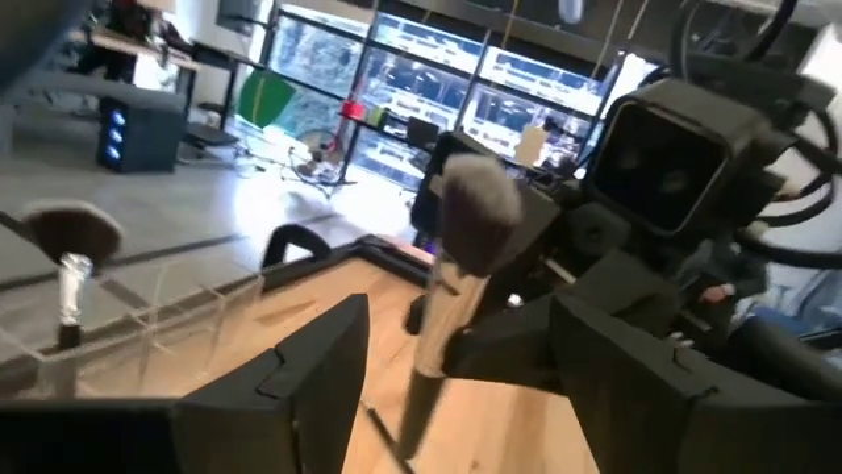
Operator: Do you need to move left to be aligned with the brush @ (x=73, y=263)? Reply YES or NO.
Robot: YES.
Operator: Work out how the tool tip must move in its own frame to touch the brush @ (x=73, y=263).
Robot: Left: 9.7 in; down: 2.2 in; forward: 6.5 in.
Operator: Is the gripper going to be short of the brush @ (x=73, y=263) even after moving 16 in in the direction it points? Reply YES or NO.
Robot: NO.
